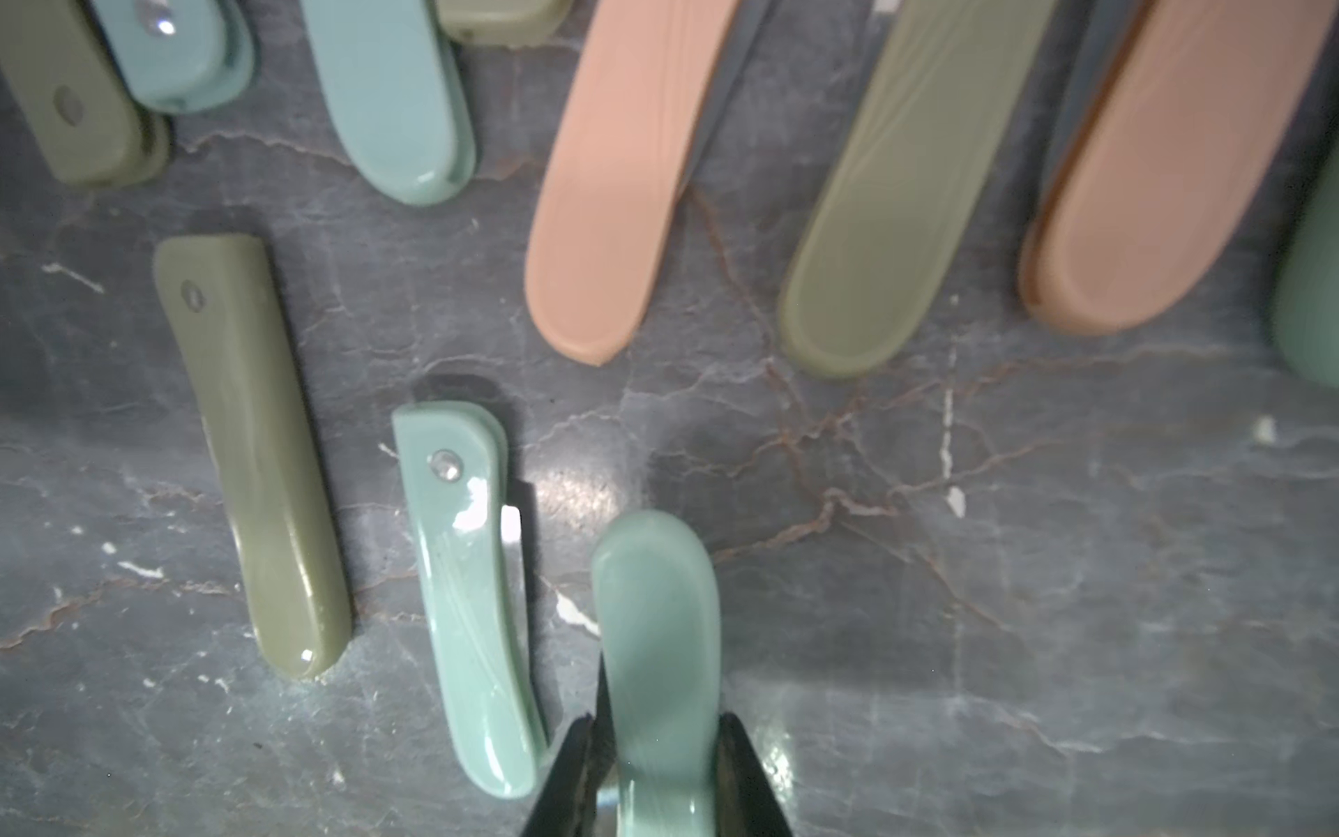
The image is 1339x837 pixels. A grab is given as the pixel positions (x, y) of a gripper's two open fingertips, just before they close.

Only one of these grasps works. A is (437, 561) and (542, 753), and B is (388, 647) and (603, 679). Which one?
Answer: B

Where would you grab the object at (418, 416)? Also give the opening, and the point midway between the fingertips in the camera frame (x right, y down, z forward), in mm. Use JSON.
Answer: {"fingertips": [[401, 601], [575, 616]], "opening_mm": 44, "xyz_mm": [-40, 42, 112]}

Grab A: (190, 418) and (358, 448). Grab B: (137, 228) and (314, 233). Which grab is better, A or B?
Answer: A

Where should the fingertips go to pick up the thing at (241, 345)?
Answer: [[209, 471], [363, 483]]

